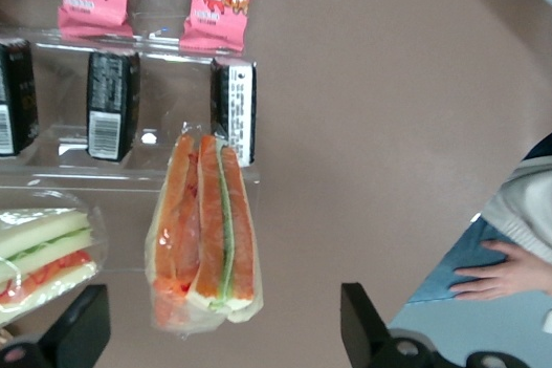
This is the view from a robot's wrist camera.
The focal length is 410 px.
Which way, and how far, should the hand shift sideways to be centered on the sandwich at [206, 228]?
1.5 cm left, roughly.
How far ahead of the fingertips, along the approach axis, is the sandwich at [206, 228]?
I'd say 5.8 cm.
